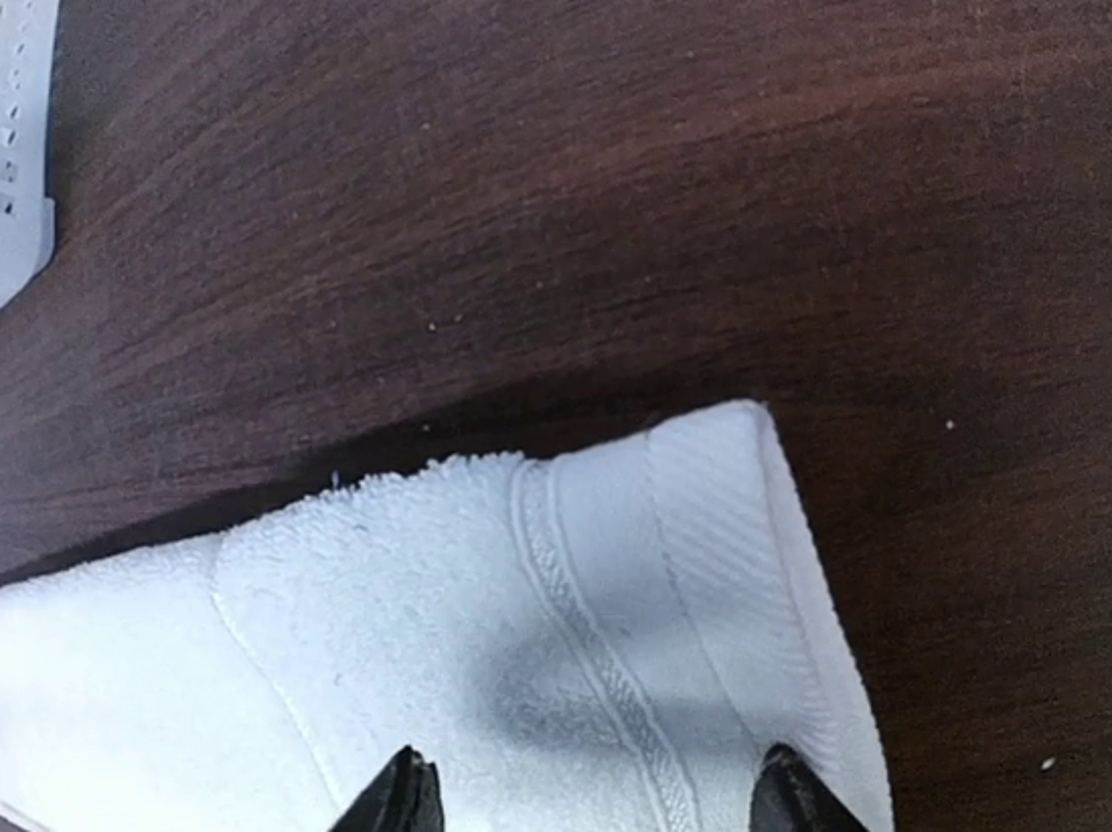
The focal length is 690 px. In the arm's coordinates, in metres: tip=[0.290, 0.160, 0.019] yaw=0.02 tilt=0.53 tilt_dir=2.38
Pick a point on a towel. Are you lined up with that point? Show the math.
Towel: pixel (594, 632)
Where the gripper would land: (602, 774)
Error right in the image ≈ -0.001 m
Error up in the image ≈ 0.024 m
Image right, in the arm's axes = (cos(yaw), sin(yaw)) = (cos(0.02), sin(0.02)) = (1.000, 0.020)
Image up, in the arm's axes = (-sin(yaw), cos(yaw)) = (-0.020, 1.000)
Move = error right * image right + error up * image up = -0.001 * (1.000, 0.020) + 0.024 * (-0.020, 1.000) = (-0.001, 0.024) m
New position = tip + move = (0.290, 0.160) + (-0.001, 0.024) = (0.289, 0.184) m
Length of the move = sqrt((-0.001)^2 + 0.024^2) = 0.024 m
Lined up (within 0.02 m)? 0.024 >= 0.02, so no
